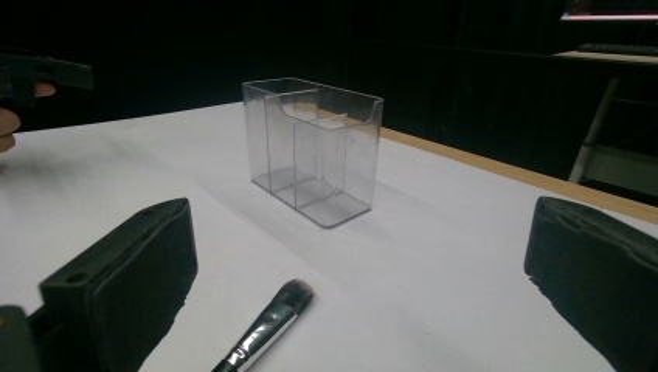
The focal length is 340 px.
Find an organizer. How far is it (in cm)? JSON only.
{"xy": [325, 177], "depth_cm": 26.3}
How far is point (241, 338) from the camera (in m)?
0.180
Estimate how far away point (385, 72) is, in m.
1.748
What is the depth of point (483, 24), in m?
1.672
